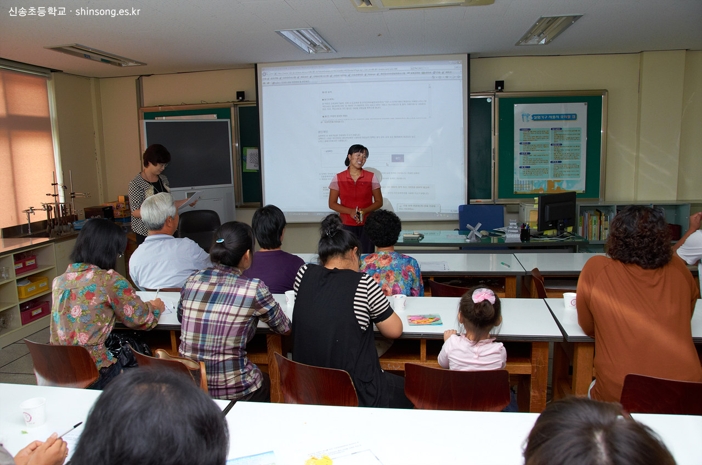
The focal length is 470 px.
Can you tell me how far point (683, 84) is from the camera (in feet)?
17.4

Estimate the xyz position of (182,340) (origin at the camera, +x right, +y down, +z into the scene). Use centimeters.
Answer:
(-71, 46, 201)

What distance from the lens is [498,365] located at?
6.41ft

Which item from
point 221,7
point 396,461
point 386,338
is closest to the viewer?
point 396,461

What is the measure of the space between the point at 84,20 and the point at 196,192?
72.5 inches

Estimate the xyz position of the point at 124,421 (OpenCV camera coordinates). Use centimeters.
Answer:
(-34, 28, 70)

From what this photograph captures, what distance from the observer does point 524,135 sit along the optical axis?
5539mm

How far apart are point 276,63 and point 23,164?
10.1 ft

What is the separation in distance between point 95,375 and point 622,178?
5.73 metres

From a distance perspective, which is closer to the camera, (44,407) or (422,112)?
(44,407)

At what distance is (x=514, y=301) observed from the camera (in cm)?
262

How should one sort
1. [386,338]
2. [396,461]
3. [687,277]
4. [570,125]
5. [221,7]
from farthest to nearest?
[570,125] → [221,7] → [386,338] → [687,277] → [396,461]

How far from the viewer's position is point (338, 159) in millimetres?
5723

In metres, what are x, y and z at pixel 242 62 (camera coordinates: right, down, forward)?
(-1.30, -2.04, 5.65)

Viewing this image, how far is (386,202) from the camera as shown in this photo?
571 centimetres

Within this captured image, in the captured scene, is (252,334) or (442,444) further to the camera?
(252,334)

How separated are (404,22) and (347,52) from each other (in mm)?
1222

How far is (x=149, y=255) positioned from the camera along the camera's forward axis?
2.83m

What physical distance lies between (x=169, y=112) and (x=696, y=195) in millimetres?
6513

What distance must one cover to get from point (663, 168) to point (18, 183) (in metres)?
7.27

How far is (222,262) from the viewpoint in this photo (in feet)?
6.63

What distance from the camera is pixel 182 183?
5.74 m

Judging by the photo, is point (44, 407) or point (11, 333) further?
point (11, 333)
